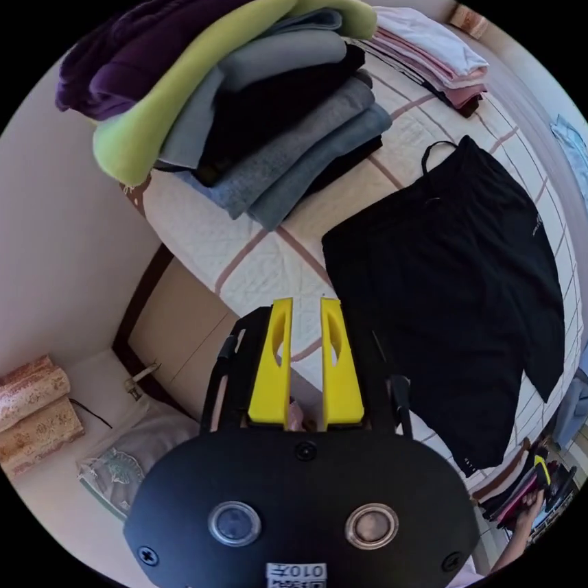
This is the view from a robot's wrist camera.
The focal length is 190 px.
* **distance camera to the spot at pixel x=173, y=237:** 0.321 m
* **shallower of the spot at pixel x=269, y=155 and the spot at pixel x=171, y=354:** the spot at pixel x=269, y=155
* **depth reading for the spot at pixel x=324, y=272:** 0.295 m
